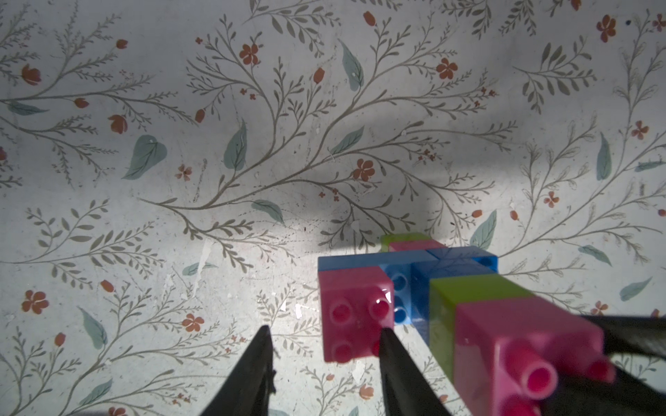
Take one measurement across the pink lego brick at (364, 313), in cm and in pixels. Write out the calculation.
Actual size ≈ 2.9 cm
Edge pixels: (321, 316), (393, 312)
Size in the image = √((393 − 321)² + (316 − 312)²) = 72 px
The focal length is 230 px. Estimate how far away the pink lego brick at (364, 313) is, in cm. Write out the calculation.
Distance from the camera = focal length × actual size / size in the image = 230 × 2.9 / 72 = 9.3 cm
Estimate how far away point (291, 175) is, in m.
0.167
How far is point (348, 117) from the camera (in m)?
0.167
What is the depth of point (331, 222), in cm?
17.3
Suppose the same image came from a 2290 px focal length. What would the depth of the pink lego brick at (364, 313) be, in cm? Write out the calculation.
Distance from the camera = focal length × actual size / size in the image = 2290 × 2.9 / 72 = 92.2 cm
